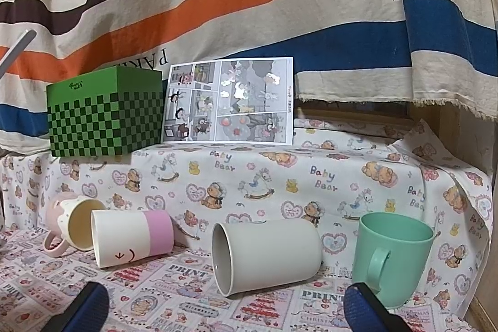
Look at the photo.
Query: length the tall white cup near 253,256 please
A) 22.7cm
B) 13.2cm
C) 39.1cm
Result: B)
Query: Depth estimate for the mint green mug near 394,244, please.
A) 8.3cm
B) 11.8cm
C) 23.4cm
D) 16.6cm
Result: C)
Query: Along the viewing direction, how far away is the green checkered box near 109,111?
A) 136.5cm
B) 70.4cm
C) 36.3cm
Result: C)
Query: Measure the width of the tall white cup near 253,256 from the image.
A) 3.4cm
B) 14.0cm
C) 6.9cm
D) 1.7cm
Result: C)
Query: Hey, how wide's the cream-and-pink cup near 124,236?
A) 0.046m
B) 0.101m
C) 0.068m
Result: C)
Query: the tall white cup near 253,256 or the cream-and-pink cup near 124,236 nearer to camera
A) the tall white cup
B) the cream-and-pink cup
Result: A)
